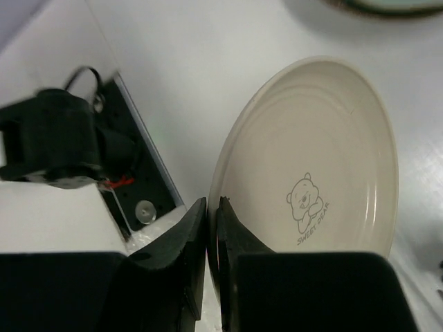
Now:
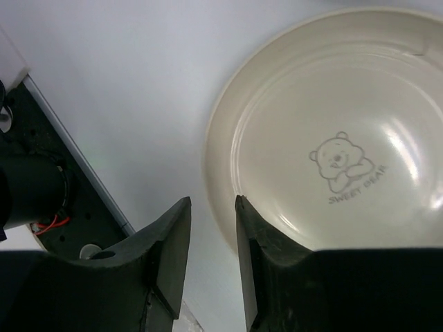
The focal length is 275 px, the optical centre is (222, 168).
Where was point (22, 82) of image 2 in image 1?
[113, 79]
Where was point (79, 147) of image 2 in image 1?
[147, 129]
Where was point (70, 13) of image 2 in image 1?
[156, 32]
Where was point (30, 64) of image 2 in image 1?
[121, 65]
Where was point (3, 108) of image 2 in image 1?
[97, 95]
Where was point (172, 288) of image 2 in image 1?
on the gripper
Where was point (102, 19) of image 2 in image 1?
[179, 39]
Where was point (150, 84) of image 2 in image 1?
[207, 89]
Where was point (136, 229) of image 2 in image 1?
[180, 194]
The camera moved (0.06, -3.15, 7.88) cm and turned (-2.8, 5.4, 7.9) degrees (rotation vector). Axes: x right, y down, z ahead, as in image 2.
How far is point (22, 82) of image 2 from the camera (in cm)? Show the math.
Same point in image 1: (113, 79)
Lens distortion: small
With the camera's turn undone = (113, 79) rotated by (2.8, -5.4, -7.9) degrees = (67, 78)
Shift in x = 67 - 22 = 45 px
Pixels from centre = 67 - 222 = -155 px
Depth = (focal length · move right - pixels from centre · move ahead) / shift = (275 · 0.06 - (-155) · 7.88) / 45 = (16.5 - (-1221.4)) / 45 = 1237.9 / 45 = 27.5 cm
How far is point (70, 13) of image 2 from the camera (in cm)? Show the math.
Same point in image 1: (156, 32)
Lens distortion: small
With the camera's turn undone = (156, 32) rotated by (2.8, -5.4, -7.9) degrees = (106, 23)
Shift in x = 106 - 70 = 36 px
Pixels from centre = 106 - 222 = -116 px
Depth = (focal length · move right - pixels from centre · move ahead) / shift = (275 · 0.06 - (-116) · 7.88) / 36 = (16.5 - (-914.08)) / 36 = 930.58 / 36 = 25.8 cm
